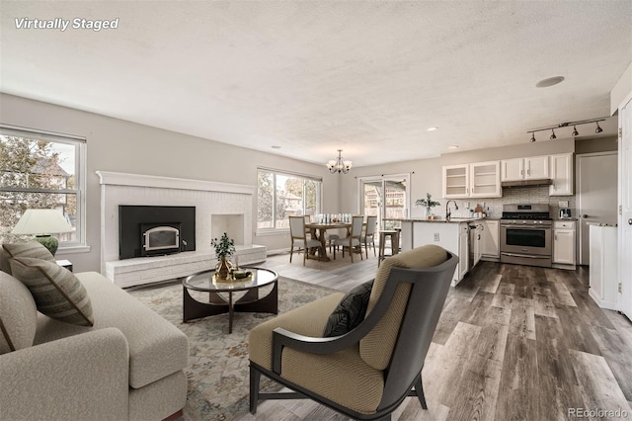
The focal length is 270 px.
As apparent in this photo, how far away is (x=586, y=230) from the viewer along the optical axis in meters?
5.30

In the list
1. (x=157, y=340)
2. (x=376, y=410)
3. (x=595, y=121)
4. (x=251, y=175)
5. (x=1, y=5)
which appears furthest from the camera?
(x=251, y=175)

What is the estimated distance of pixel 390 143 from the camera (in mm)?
5586

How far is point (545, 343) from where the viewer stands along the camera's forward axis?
7.36 feet

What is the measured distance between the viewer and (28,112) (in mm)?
3441

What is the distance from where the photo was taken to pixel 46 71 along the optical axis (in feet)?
9.10

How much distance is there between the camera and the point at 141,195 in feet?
14.0

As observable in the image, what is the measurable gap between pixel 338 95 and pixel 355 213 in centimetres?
534

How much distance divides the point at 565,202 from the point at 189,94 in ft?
22.7

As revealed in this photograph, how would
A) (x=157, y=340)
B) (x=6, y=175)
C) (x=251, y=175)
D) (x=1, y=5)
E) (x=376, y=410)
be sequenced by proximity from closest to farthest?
(x=376, y=410) → (x=157, y=340) → (x=1, y=5) → (x=6, y=175) → (x=251, y=175)

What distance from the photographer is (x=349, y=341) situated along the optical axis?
1.09 m

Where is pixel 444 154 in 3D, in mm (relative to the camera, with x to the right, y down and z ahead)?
(3101, -1343, 6605)

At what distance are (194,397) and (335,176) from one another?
24.5 feet

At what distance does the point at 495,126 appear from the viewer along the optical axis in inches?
176

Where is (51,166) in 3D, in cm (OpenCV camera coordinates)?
(-353, -59, 366)

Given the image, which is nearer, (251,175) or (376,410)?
(376,410)

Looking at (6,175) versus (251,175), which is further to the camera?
(251,175)

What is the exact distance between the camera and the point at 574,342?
2.26 meters

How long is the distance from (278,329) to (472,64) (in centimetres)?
288

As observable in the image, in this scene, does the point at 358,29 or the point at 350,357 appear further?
the point at 358,29

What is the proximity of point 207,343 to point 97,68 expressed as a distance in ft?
9.26

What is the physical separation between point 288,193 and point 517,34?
562 centimetres

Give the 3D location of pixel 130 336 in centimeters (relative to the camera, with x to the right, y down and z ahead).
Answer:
(-93, 63, 137)
